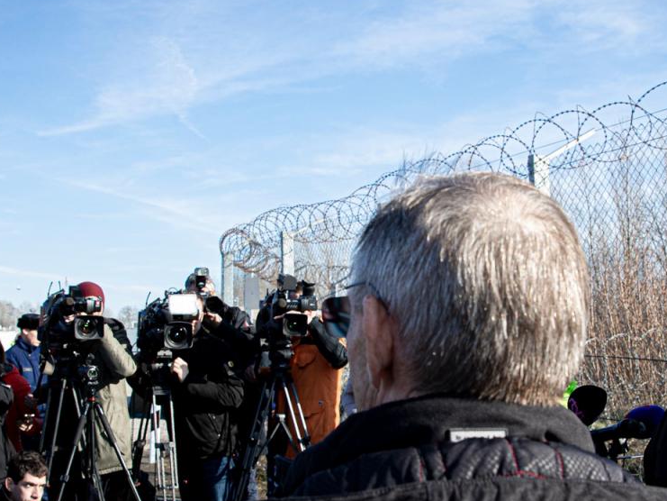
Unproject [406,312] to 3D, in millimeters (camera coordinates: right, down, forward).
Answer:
(91, 78, 1090)

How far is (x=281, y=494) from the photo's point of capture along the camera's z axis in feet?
3.33

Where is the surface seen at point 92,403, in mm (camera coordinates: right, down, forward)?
(-1323, 847, 4893)

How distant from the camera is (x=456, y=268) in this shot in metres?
1.06

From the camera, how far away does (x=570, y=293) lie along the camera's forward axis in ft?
3.60

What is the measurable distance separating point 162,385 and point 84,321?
70 centimetres

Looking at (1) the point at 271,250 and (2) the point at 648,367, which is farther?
(1) the point at 271,250

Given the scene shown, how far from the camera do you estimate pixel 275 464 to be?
474 cm

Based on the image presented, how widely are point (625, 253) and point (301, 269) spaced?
3.55m

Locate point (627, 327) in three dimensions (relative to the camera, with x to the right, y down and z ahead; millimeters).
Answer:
(1995, 522, 5831)

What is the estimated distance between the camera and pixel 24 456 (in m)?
4.69

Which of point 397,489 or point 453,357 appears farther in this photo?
point 453,357

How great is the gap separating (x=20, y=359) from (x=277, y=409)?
12.1 ft

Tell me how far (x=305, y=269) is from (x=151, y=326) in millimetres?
3408

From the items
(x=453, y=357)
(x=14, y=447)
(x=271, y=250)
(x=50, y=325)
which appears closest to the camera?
(x=453, y=357)

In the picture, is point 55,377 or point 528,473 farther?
point 55,377

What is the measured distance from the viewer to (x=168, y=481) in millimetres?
9506

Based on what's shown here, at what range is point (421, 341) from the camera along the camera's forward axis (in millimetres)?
1070

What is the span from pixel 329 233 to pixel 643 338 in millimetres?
3082

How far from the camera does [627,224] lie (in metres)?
5.70

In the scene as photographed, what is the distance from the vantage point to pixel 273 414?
5.75 metres

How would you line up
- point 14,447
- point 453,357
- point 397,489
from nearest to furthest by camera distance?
point 397,489
point 453,357
point 14,447

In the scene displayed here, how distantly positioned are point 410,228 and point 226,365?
4804 millimetres
